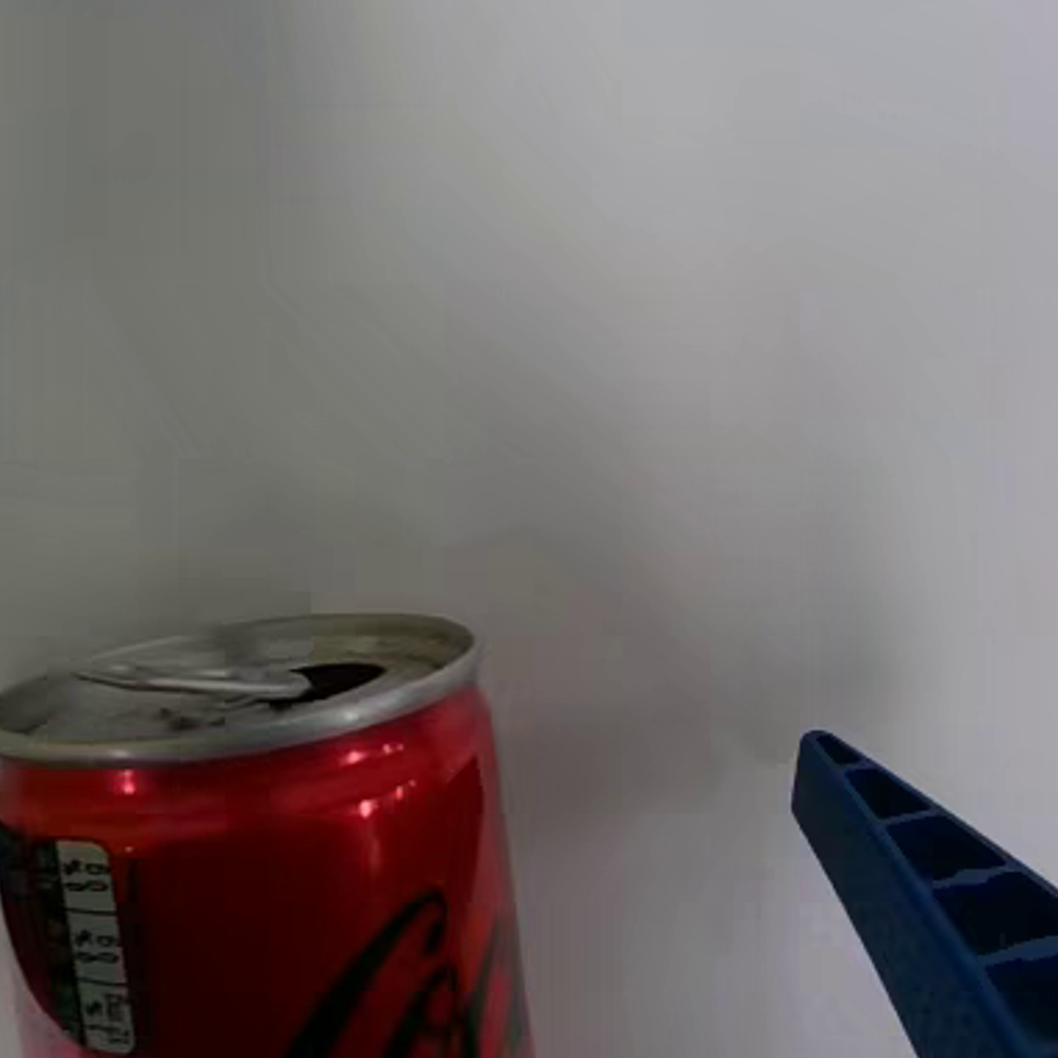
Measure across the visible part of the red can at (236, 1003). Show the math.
Real size ≈ 4.5 cm
Edges: (53, 1026), (519, 969)
Apparent size = √((519 − 53)² + (1026 − 969)²) = 469 px
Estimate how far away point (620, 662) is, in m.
0.148
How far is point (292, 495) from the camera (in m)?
0.143
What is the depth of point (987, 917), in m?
0.111
